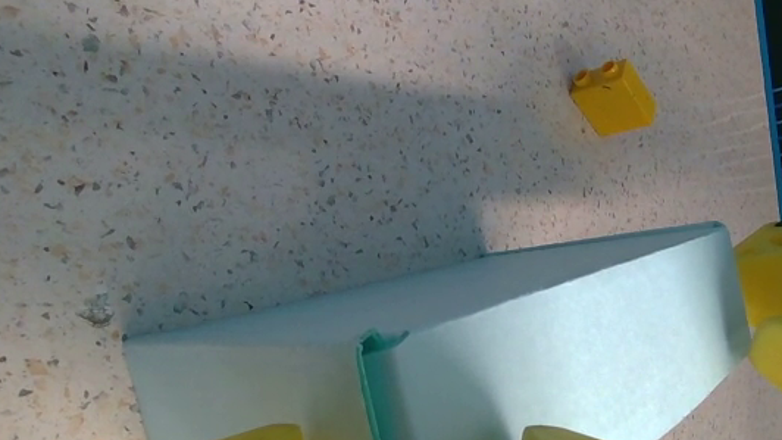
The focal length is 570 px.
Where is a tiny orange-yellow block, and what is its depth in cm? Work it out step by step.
Position in the image: (613, 94)
Opposite edges: (579, 111), (645, 87)
Size in pixels = √((645 - 579)² + (111 - 87)²) = 70 px
Actual size ≈ 3.7 cm
Distance from the camera = focal length · actual size / size in pixels = 570 · 3.7 / 70 = 30.1 cm
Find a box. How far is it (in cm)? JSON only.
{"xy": [551, 334], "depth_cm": 10.9}
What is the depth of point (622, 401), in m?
0.122
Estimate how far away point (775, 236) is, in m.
0.198
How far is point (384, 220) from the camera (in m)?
0.218
